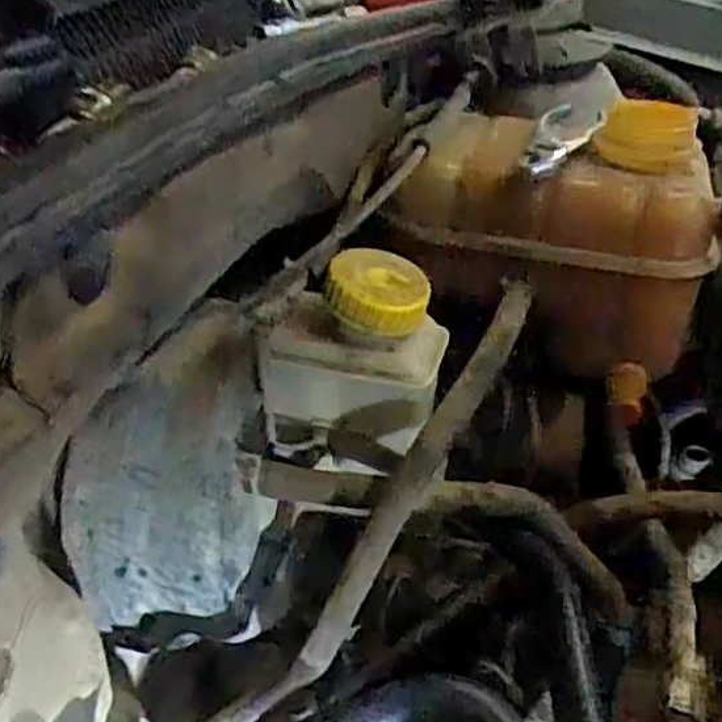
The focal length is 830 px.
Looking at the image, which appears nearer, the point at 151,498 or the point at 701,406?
the point at 151,498

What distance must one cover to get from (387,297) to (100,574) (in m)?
0.210

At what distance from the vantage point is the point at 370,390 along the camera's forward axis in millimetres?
418

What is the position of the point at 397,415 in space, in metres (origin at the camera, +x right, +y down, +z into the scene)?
(0.018, 0.028, 0.423)

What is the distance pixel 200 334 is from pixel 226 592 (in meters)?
0.140

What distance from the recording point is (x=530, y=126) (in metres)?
0.579

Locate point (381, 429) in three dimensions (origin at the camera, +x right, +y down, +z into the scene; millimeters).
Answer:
(10, 36, 430)

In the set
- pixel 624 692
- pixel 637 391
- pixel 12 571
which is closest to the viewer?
pixel 12 571

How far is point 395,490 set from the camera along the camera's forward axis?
17.19 inches

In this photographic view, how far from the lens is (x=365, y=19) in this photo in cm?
53.5

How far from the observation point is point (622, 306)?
0.488 m

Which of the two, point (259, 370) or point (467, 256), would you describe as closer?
point (259, 370)

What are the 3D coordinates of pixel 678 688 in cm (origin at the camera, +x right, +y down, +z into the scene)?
(17.2, 17.8, 45.5)

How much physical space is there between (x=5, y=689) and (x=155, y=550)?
0.093 metres

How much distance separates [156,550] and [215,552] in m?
0.030

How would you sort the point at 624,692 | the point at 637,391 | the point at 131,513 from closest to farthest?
the point at 131,513, the point at 624,692, the point at 637,391

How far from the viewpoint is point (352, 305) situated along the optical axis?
0.395 metres

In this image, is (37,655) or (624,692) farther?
(624,692)

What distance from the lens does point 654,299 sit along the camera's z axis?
481mm

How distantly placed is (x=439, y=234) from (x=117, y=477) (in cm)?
22.5

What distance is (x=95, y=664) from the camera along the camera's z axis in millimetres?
399

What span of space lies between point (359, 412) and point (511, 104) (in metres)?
0.320

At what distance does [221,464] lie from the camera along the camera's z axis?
43.3 centimetres
